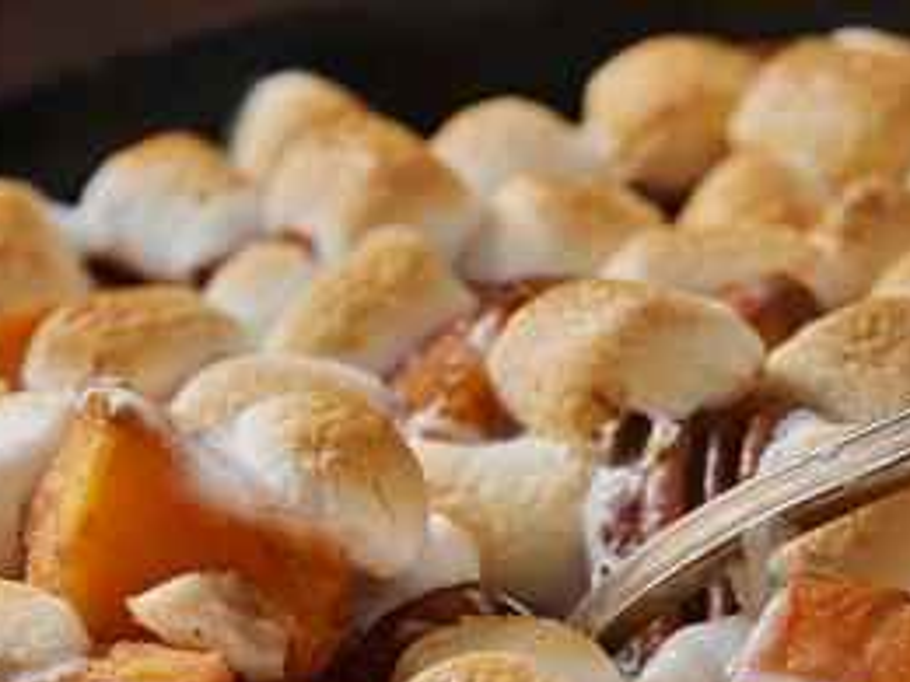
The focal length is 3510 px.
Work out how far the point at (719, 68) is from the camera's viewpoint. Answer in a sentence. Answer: Looking through the camera, the point at (719, 68) is about 342mm away.
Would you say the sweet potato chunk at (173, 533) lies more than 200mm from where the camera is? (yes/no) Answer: Yes
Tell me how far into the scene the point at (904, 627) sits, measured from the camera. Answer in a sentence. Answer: From the lens, the point at (904, 627) is about 247mm away.
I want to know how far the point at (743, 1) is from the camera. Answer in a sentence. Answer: Relative to the camera, the point at (743, 1) sits at a depth of 371mm.
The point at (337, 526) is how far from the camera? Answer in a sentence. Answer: The camera depth at the point at (337, 526) is 249mm.
